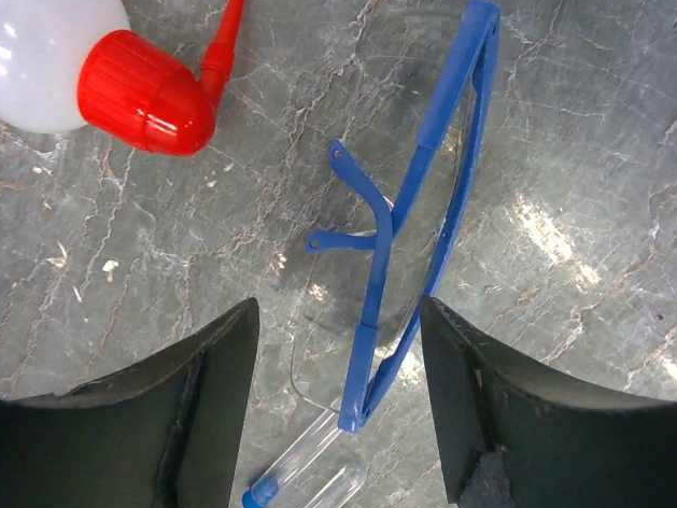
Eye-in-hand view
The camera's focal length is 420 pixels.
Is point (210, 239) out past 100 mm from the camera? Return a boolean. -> true
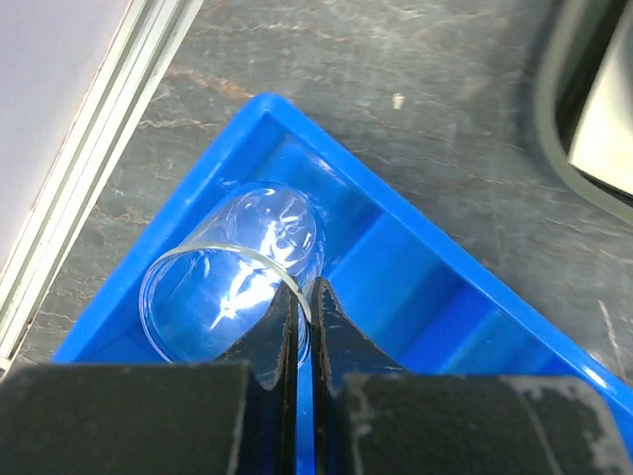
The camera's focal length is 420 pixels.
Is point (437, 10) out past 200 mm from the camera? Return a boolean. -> true
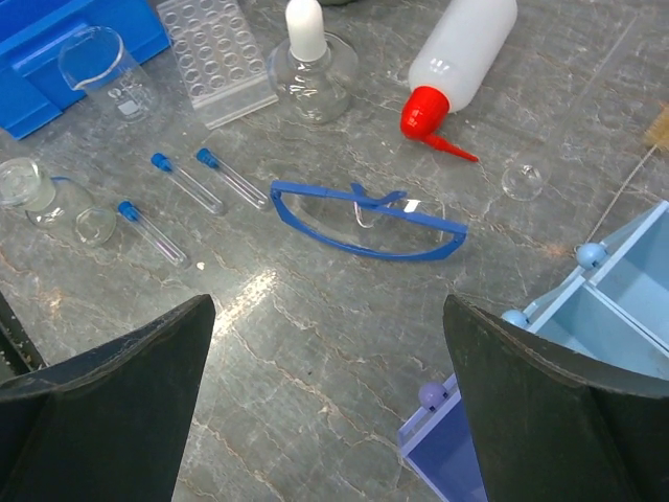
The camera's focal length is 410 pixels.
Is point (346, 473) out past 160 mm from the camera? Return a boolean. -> true
